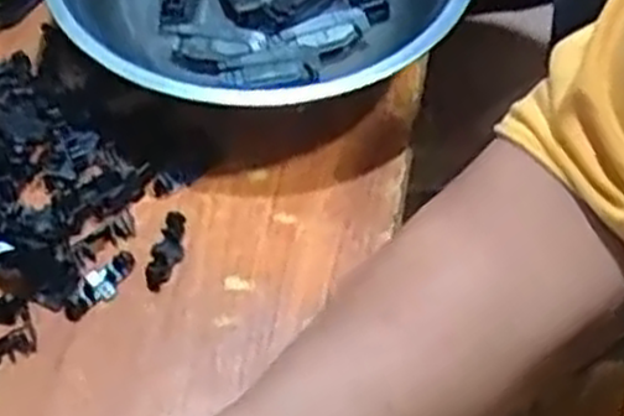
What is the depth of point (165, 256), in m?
0.396
